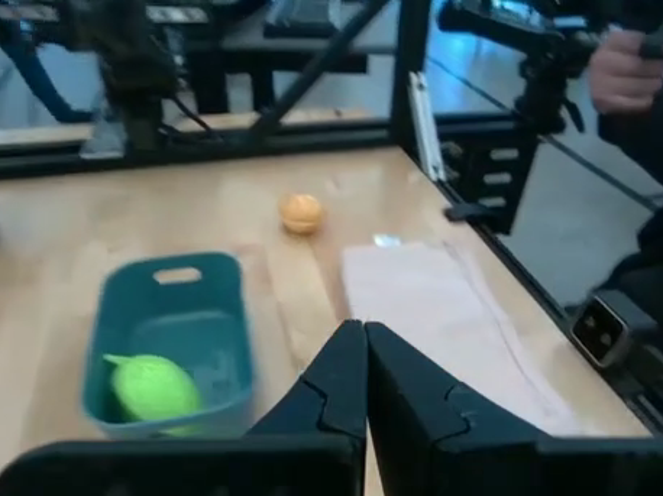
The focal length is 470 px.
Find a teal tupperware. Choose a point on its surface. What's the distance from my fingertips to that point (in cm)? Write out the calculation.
Where the fingertips would meet: at (368, 347), depth ≈ 11.0 cm
Teal tupperware: at (171, 315), depth ≈ 39.7 cm
Forward = object depth − fingertip depth = 39.7 − 11.0 = 28.7 cm
Right of the fingertips ≈ -14.0 cm
Down from the fingertips ≈ 2.4 cm
Distance = √(forward² + right² + down²) = √(28.7² + (-14.0)² + 2.4²) = 32.0 cm
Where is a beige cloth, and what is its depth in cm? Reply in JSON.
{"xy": [416, 288], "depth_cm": 42.5}
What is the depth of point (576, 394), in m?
0.346
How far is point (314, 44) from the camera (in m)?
0.966
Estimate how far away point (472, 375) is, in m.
0.344
